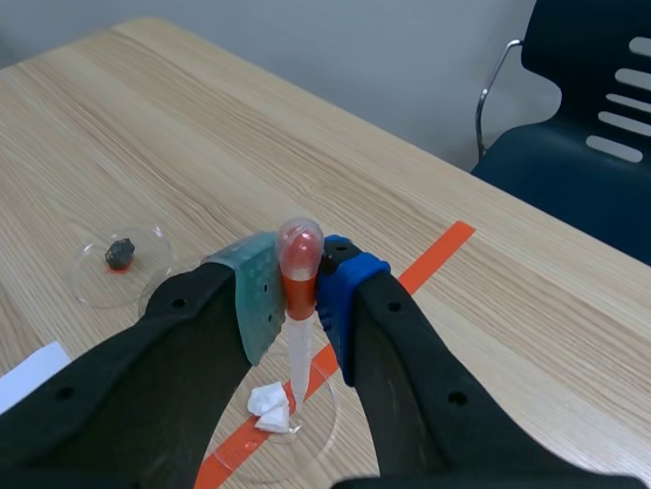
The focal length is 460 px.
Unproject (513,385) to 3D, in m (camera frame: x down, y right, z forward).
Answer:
(0.104, 0.139, 0.333)

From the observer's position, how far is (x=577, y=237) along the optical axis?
1.365 ft

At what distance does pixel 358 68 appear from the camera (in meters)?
1.07

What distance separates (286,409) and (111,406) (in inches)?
10.89

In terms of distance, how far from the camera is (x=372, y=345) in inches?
3.38

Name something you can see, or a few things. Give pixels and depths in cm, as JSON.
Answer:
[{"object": "white mineral", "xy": [271, 406], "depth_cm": 32.0}, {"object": "reddish bulb", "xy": [301, 269], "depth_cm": 11.0}]

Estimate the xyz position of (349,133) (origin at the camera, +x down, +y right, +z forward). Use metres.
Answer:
(-0.130, 0.028, 0.534)

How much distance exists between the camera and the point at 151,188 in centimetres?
49.1

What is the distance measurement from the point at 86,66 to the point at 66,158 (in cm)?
21.5

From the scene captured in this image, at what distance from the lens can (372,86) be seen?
1088 millimetres

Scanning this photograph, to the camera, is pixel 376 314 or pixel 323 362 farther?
pixel 323 362

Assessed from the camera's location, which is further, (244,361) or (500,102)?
(500,102)

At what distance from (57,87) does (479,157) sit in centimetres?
82.2

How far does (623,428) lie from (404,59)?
886 millimetres

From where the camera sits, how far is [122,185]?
496 mm

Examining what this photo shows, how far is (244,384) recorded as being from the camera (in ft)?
1.14

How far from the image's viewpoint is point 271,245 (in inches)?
4.39
